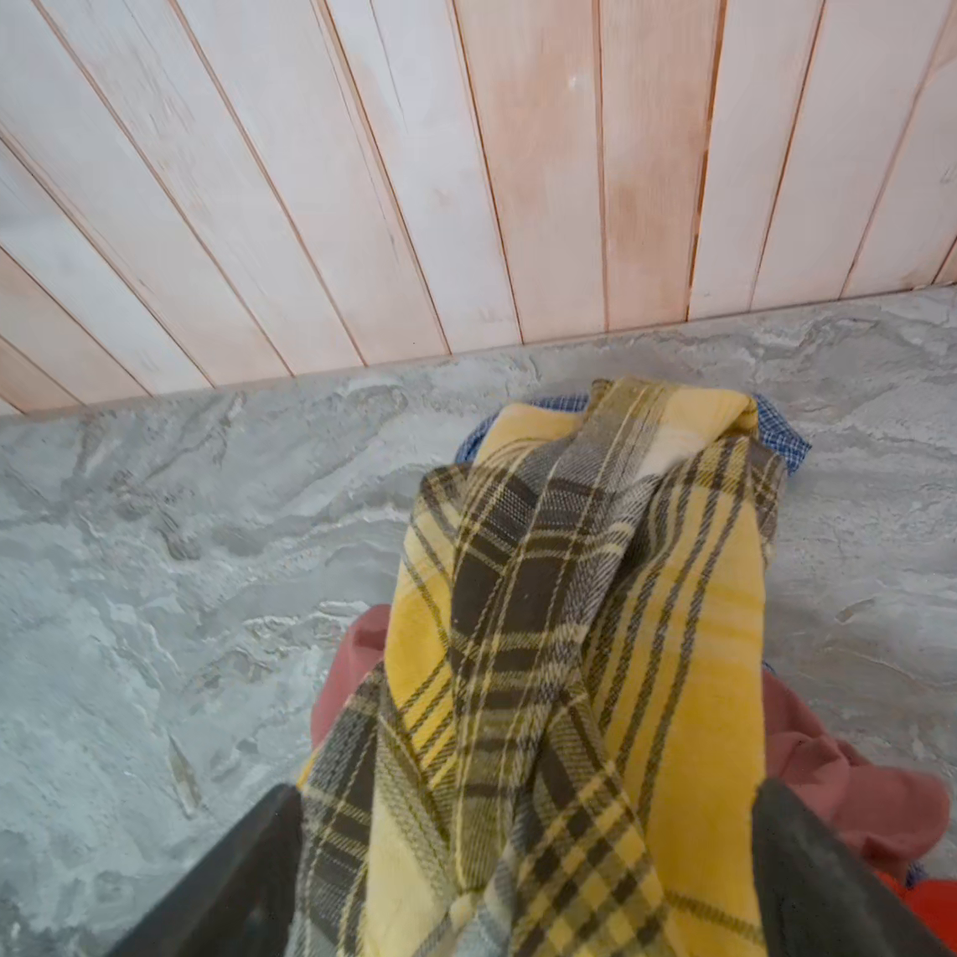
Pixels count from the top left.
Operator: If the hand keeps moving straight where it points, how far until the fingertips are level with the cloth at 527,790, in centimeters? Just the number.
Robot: 2.9
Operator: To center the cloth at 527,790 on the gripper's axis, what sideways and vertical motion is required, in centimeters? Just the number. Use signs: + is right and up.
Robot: [0.2, -3.3]
